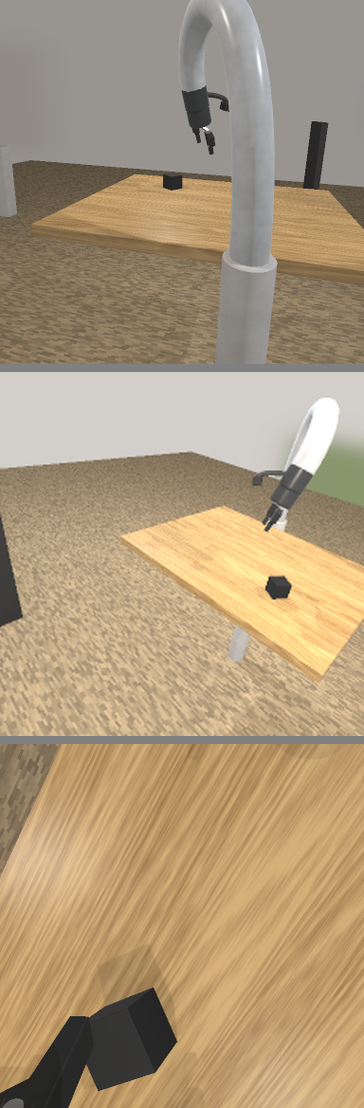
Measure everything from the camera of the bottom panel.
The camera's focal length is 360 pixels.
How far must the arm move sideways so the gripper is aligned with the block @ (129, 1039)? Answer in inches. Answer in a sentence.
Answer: Seen from the wrist camera, the block @ (129, 1039) is offset from the fingertips by 2.7 inches to the left.
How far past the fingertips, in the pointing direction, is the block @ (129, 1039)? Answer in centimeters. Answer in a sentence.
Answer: The forward distance from the fingertips along the tool axis to the block @ (129, 1039) is 9.5 centimeters.
